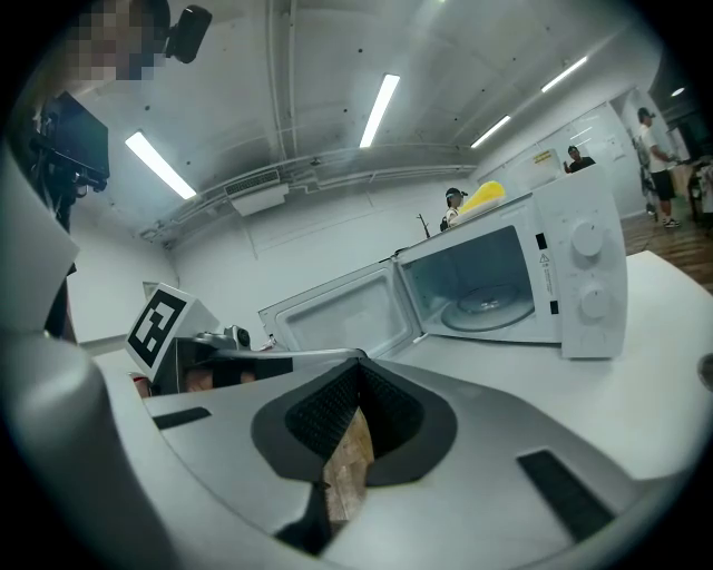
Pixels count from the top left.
Determine whether point (243, 292) is positioned at a distance of less than 4 metres from the camera. Answer in JSON.
=> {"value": true}
What is the distance between the camera and point (333, 137) (m)? Roughly is fine. Answer in JSON.
=> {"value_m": 2.6}
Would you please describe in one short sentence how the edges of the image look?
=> The corners are dark and the view is curved, as with a fisheye lens.
Which of these is closer to the viewer: the plate at pixel (488, 311) or point (280, 237)? Answer in JSON.
=> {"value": "plate at pixel (488, 311)"}
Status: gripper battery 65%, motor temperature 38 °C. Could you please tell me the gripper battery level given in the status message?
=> It is 65%.
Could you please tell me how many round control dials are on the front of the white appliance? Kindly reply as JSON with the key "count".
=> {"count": 2}
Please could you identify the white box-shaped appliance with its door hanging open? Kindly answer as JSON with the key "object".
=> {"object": "microwave oven"}
